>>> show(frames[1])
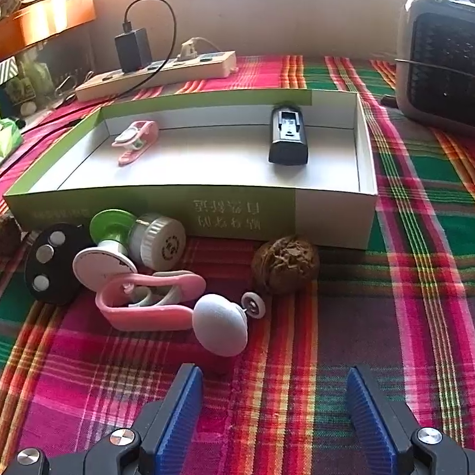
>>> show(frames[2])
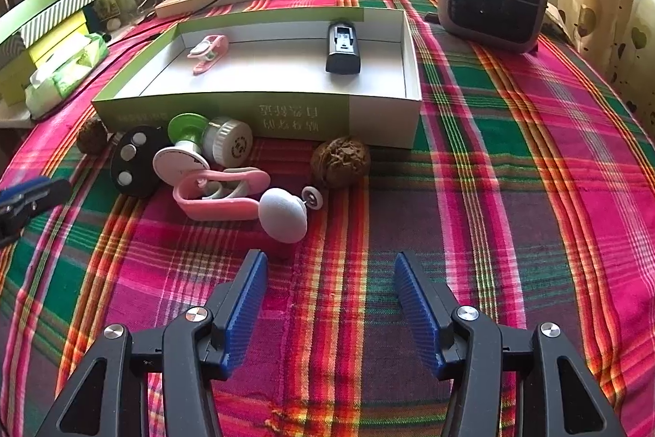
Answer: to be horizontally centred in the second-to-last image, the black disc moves right.
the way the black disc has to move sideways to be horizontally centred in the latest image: right.
